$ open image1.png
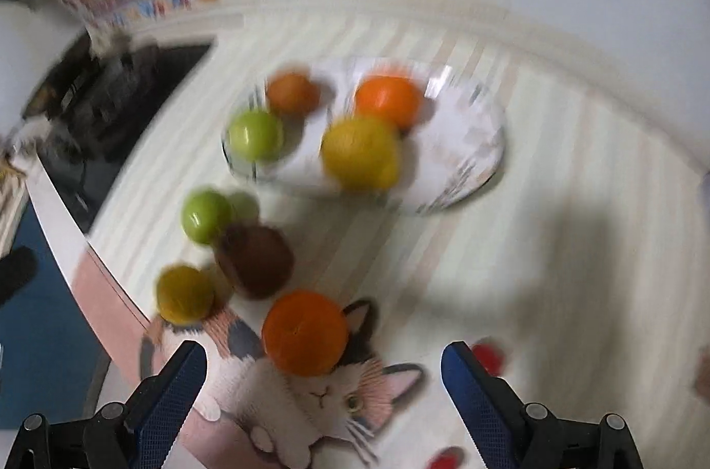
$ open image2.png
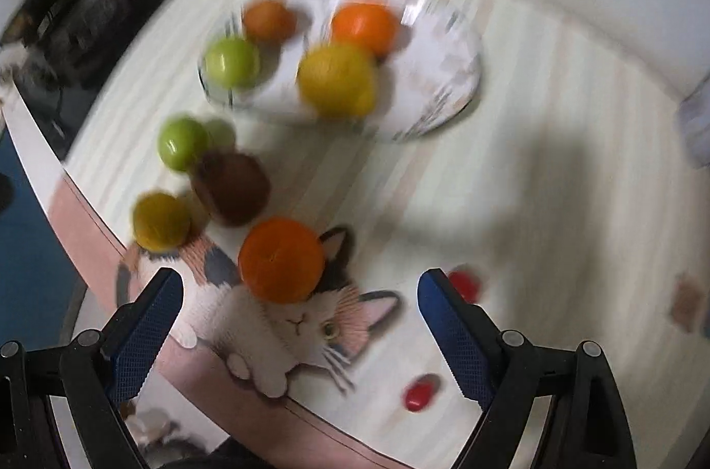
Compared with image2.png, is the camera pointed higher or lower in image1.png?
Higher

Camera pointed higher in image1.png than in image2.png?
Yes

